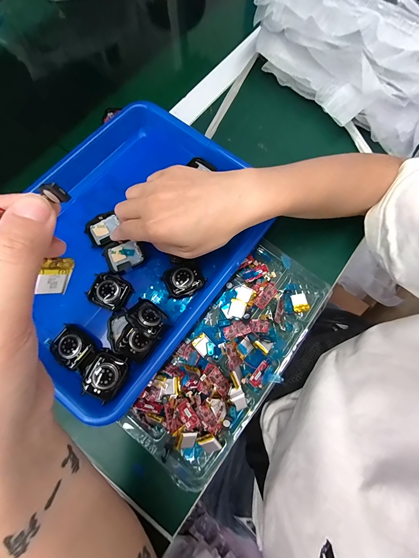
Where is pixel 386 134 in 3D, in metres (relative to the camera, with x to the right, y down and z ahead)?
(0.253, -0.206, 0.375)

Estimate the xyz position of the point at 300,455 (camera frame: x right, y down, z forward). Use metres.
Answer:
(0.085, 0.164, 0.245)

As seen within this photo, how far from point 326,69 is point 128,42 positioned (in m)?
0.91

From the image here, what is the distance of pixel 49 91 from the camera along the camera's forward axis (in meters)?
0.95

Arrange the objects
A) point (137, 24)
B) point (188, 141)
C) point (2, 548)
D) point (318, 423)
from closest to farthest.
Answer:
point (2, 548) → point (318, 423) → point (188, 141) → point (137, 24)

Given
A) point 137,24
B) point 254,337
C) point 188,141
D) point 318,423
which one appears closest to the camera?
point 318,423

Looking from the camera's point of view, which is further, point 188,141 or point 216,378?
point 188,141

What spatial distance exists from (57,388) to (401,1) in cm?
54.4

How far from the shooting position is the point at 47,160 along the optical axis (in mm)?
1021

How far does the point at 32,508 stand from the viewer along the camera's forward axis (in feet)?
0.39

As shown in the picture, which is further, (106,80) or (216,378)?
(106,80)

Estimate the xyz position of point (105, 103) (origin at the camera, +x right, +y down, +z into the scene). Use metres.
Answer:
(-0.415, -0.699, 1.047)

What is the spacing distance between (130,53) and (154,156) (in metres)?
0.93

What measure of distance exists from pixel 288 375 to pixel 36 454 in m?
0.33

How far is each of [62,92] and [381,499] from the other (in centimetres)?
132.6

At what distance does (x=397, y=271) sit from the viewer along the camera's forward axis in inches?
11.04

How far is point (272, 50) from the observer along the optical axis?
1.244ft

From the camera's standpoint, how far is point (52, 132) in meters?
1.01

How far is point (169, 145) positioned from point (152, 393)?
0.31 m

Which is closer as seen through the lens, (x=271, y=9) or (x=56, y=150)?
(x=271, y=9)

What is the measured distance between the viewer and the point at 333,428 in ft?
0.78

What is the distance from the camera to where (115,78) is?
1.01 m

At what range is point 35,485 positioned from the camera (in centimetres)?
11.9
